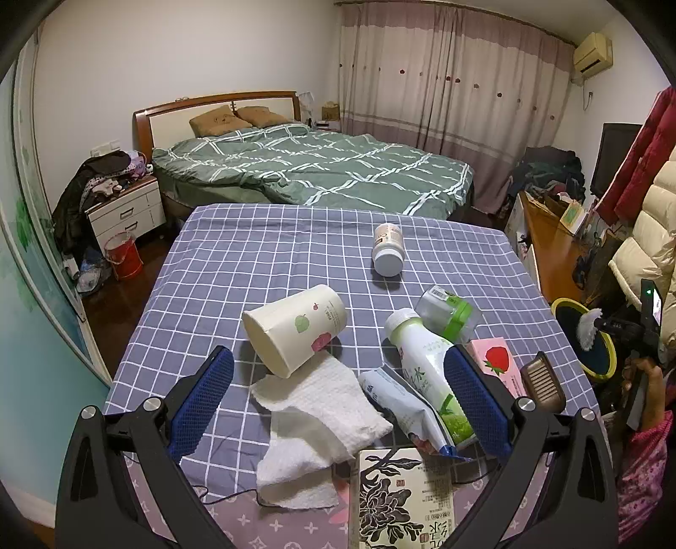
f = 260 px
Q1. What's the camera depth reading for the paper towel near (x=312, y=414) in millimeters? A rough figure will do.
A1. ~172 mm

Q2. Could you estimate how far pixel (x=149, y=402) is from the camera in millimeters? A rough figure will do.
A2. ~61 mm

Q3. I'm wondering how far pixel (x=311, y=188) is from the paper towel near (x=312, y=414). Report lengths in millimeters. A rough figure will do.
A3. ~1020 mm

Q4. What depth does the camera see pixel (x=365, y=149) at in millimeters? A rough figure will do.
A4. ~1808 mm

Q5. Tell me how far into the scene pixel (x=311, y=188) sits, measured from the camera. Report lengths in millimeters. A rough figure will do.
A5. ~1064 mm

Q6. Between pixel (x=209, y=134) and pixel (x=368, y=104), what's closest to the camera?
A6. Pixel (x=209, y=134)

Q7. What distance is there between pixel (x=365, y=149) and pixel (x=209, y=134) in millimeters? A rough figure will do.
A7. ~1264 mm

